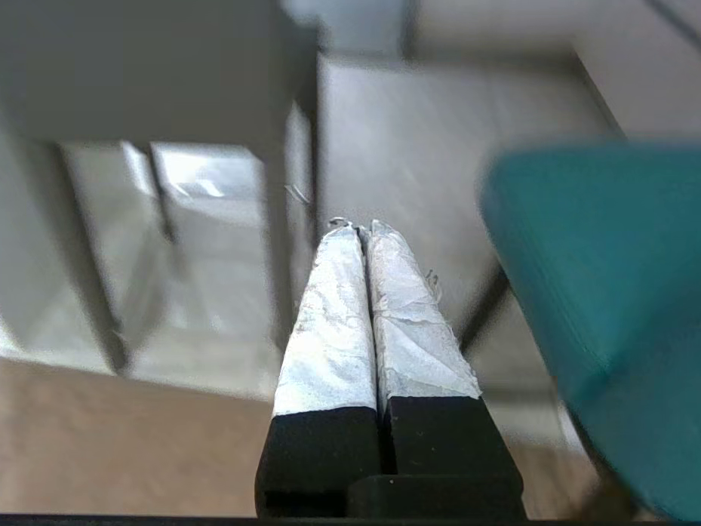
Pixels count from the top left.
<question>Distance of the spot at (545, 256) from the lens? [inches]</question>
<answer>16.0 in</answer>
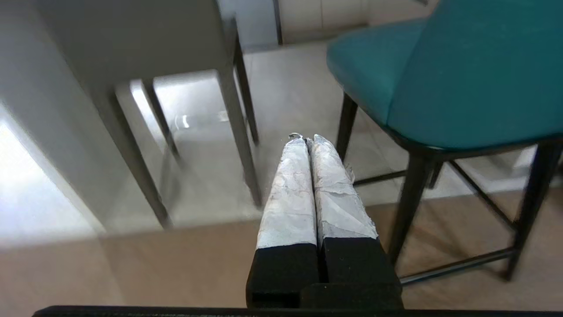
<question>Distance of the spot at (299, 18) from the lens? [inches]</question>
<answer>92.1 in</answer>
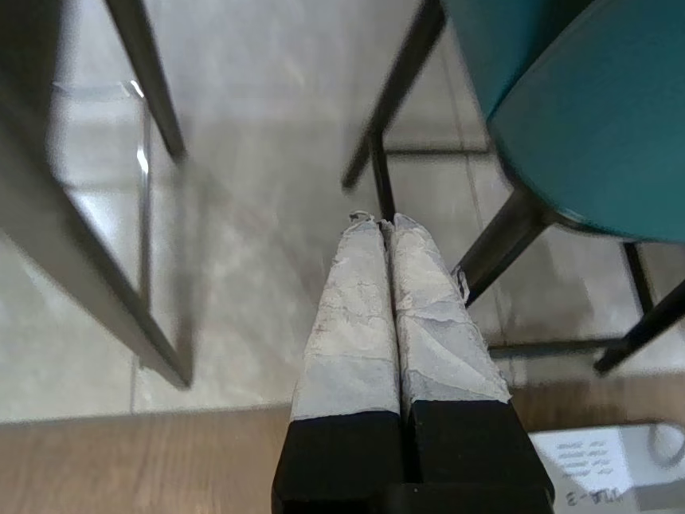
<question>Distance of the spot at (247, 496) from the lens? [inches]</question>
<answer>29.4 in</answer>
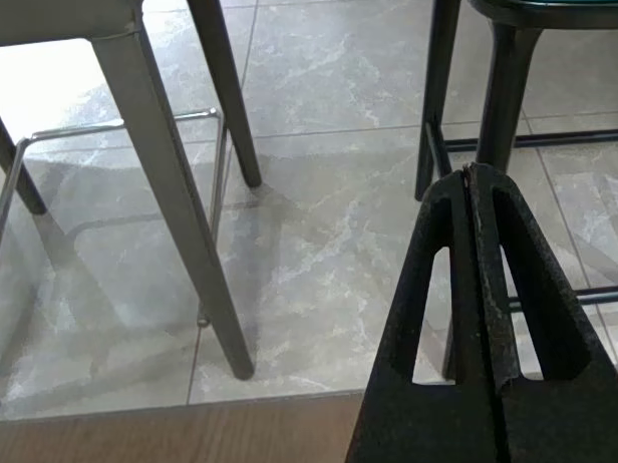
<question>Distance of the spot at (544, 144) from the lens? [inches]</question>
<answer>41.2 in</answer>
